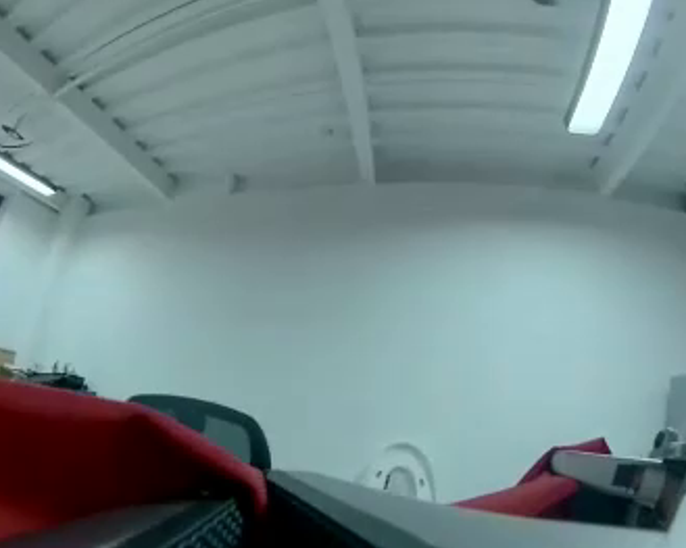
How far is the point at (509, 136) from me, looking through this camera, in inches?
78.8 in
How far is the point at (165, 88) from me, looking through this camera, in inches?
67.4 in
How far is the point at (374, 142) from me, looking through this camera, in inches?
85.7 in
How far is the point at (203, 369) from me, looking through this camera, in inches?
74.5 in
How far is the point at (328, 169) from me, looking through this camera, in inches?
96.8 in
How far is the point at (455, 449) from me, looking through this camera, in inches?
61.0 in
